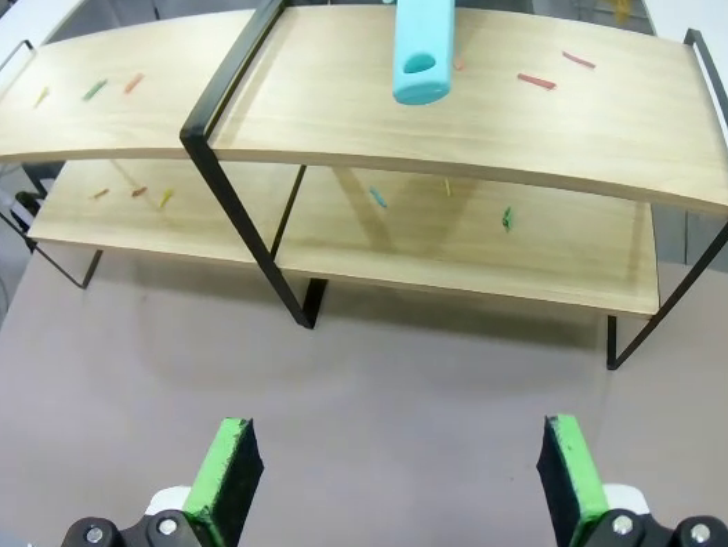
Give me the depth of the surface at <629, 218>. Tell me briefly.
In this image, the depth of the surface at <629, 218> is roughly 0.483 m.

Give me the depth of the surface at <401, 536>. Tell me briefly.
In this image, the depth of the surface at <401, 536> is roughly 0.515 m.

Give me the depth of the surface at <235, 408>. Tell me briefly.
In this image, the depth of the surface at <235, 408> is roughly 0.618 m.

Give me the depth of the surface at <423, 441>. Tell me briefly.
In this image, the depth of the surface at <423, 441> is roughly 0.563 m.

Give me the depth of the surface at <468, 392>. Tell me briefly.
In this image, the depth of the surface at <468, 392> is roughly 0.582 m.

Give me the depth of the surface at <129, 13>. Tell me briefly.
In this image, the depth of the surface at <129, 13> is roughly 2.477 m.

